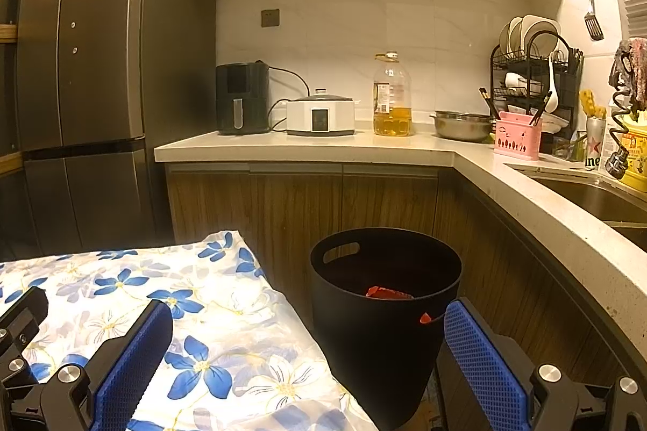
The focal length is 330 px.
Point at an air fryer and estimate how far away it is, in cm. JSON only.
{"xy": [242, 98], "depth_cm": 126.6}
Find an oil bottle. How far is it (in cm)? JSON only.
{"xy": [391, 95], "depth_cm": 120.2}
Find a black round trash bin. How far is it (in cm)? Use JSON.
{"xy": [385, 335], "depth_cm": 37.9}
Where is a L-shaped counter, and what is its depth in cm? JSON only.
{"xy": [310, 149], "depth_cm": 97.8}
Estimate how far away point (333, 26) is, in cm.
134.1
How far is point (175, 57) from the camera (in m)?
1.099
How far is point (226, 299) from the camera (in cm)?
49.9
